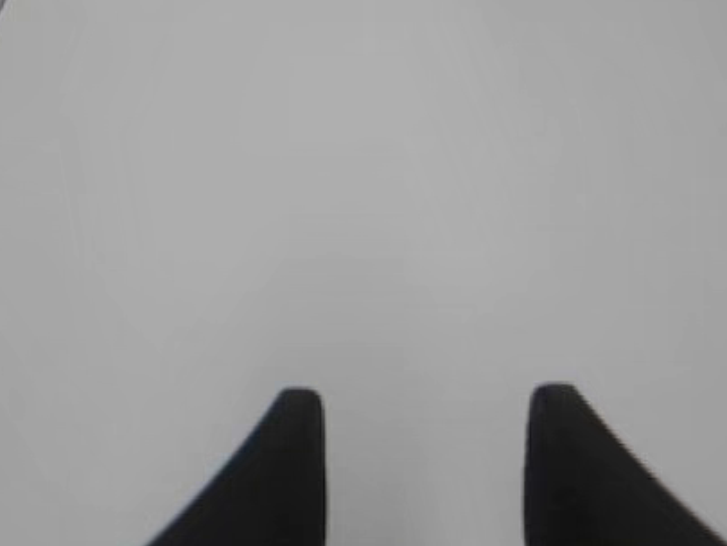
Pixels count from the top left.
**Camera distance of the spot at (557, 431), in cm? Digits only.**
10.3

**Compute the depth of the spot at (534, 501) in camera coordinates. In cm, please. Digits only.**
11.3

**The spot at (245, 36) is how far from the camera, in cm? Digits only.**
53.7

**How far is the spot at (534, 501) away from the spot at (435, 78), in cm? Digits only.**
40.6

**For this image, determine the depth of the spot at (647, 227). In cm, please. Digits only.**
40.6

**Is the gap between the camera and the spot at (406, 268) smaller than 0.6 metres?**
Yes

